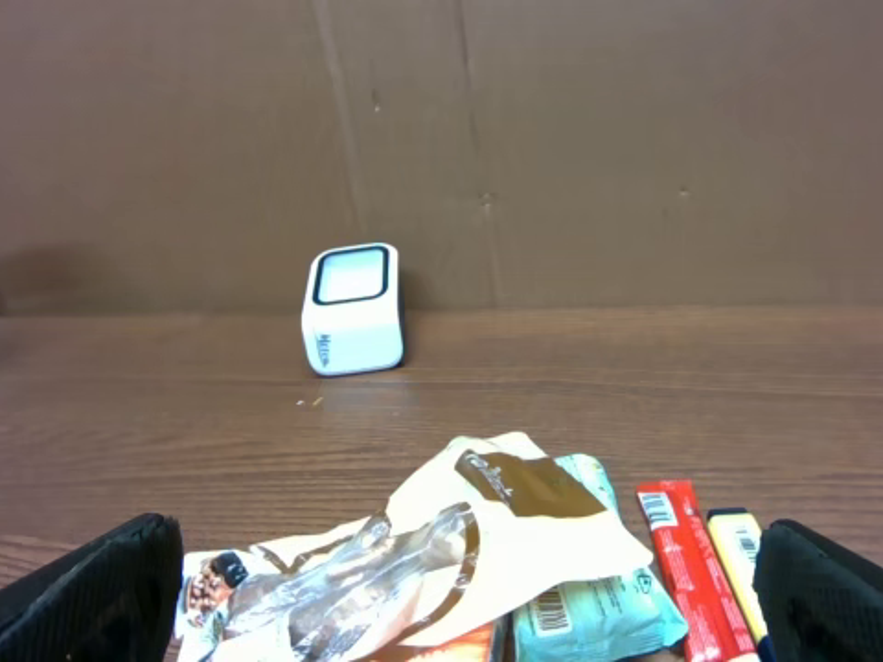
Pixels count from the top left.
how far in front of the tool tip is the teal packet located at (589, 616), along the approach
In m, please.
The teal packet located at (589, 616): 0.117m.
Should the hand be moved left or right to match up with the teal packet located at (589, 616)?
Pretty sure it's right.
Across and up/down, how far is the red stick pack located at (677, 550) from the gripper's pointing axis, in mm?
Move 107mm right and 165mm down.
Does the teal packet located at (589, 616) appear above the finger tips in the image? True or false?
False.
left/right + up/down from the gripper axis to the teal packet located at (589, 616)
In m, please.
The gripper should go 0.052m right and 0.157m down.
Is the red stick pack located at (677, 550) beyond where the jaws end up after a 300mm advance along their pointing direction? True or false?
False
